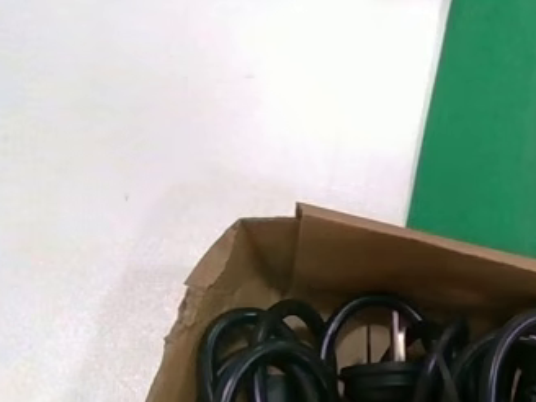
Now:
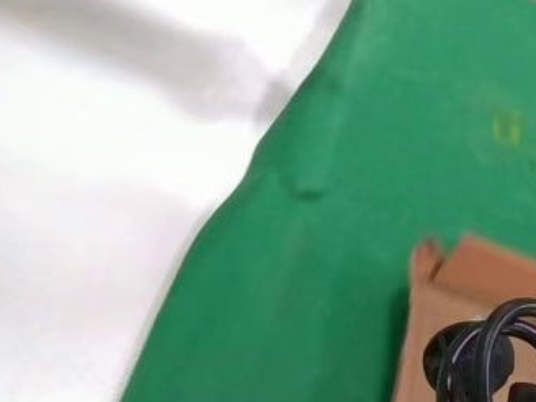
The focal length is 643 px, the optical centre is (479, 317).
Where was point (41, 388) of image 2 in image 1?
[370, 55]
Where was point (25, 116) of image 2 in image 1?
out of view
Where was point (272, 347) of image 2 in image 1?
out of view
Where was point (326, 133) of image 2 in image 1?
out of view
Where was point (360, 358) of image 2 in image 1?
out of view
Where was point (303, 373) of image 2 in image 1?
out of view
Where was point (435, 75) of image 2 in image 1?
out of view
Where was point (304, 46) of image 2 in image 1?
out of view
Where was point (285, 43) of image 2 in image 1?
out of view
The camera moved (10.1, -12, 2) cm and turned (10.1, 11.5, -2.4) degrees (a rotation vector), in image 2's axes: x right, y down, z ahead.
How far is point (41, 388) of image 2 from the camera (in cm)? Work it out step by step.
Match in image 1: (370, 55)
Lens distortion: too large to triangulate
Depth ≈ 32.5 cm
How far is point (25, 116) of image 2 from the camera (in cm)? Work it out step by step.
Match in image 1: out of view, so can't triangulate
Depth ≈ 39.9 cm
